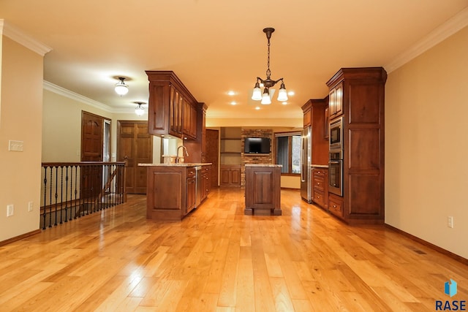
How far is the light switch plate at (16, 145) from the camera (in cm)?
336.6
